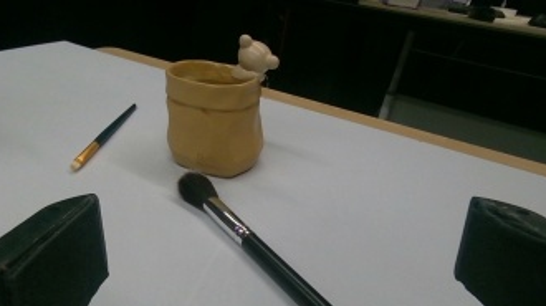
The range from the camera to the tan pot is 28.1 cm.
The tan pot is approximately 7.3 cm in width.
